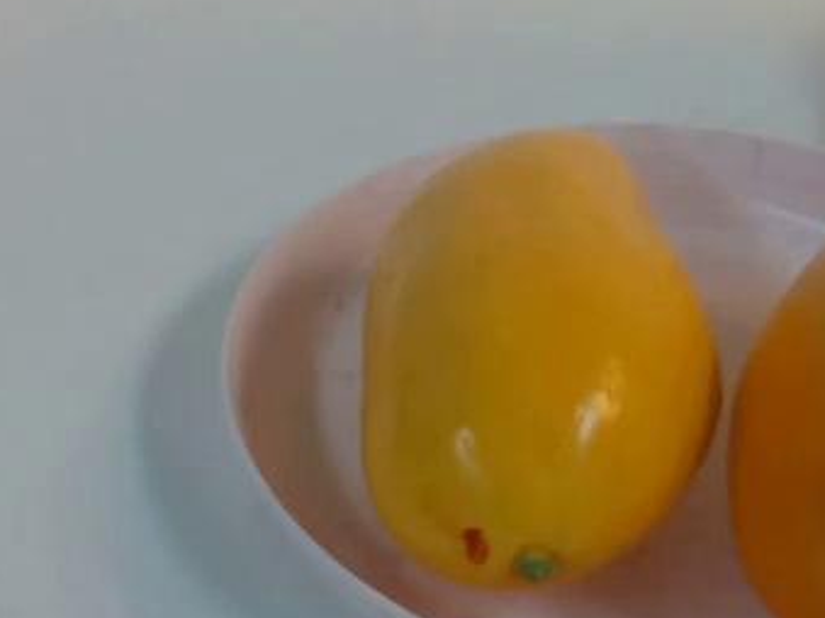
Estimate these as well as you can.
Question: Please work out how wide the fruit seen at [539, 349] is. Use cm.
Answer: ~6.1 cm.

